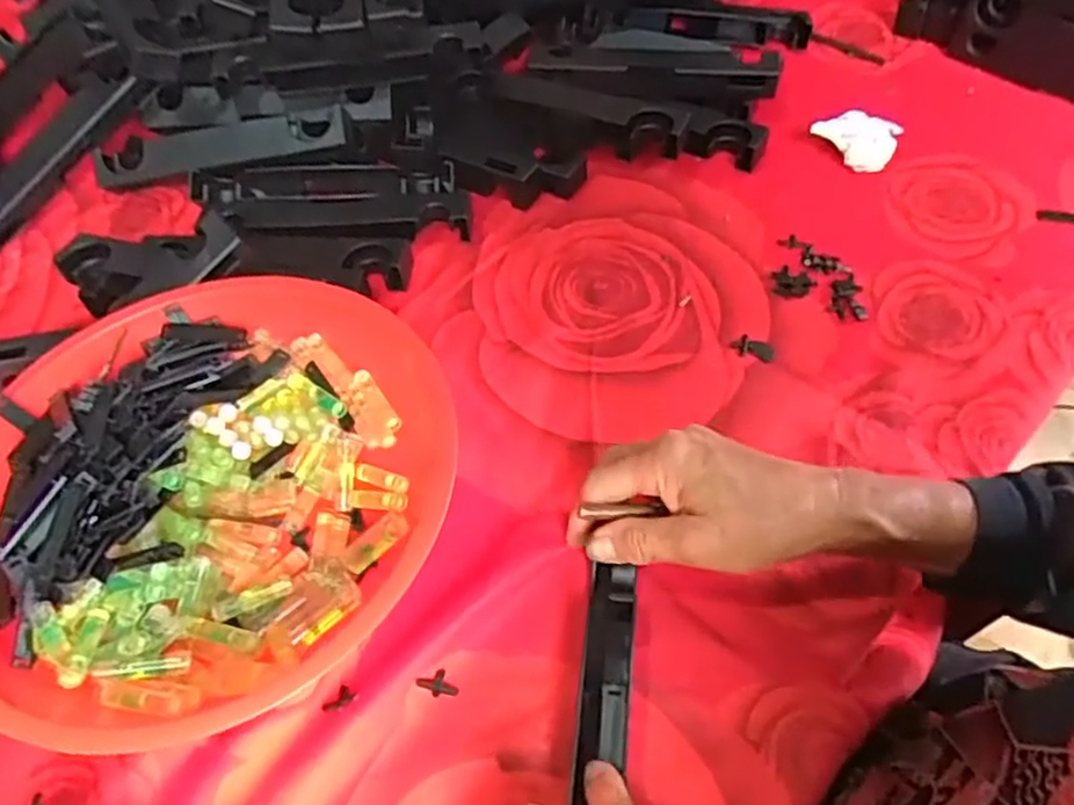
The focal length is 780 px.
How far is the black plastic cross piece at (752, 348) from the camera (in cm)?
49.5
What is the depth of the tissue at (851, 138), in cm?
58.1
